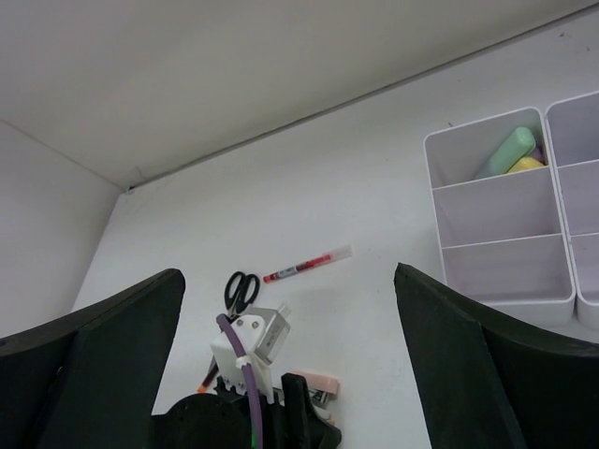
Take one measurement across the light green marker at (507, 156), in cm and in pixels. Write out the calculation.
Physical size ≈ 2.1 cm
Endpoints: (497, 148), (515, 163)
Size in the image = sqrt((515 - 497)^2 + (163 - 148)^2) = 23 px
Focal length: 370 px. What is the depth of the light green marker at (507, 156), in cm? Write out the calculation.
Distance from the camera = focal length * physical size / size in the image = 370 * 2.1 / 23 = 33.8 cm
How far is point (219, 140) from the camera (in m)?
0.802
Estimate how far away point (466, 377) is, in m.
0.085
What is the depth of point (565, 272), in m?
0.293
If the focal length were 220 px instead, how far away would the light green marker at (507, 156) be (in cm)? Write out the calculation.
Distance from the camera = focal length * physical size / size in the image = 220 * 2.1 / 23 = 20.1 cm
